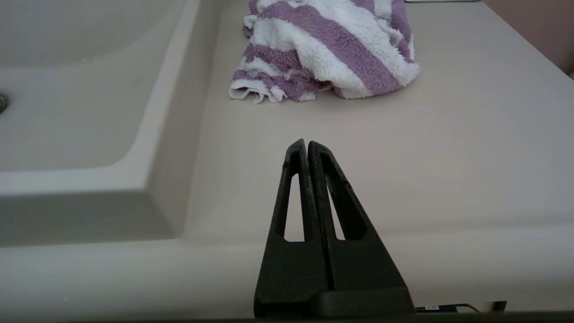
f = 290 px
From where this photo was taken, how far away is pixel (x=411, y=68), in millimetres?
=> 272 mm or so.
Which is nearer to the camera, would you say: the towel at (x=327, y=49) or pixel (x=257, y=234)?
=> Pixel (x=257, y=234) is the nearer one.
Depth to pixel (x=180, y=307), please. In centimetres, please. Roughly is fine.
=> Roughly 17 cm.
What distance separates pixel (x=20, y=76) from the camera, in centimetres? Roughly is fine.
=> That's 39 cm.
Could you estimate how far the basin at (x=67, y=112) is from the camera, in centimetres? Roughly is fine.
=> 35 cm, roughly.
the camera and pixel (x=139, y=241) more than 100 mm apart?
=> Yes.
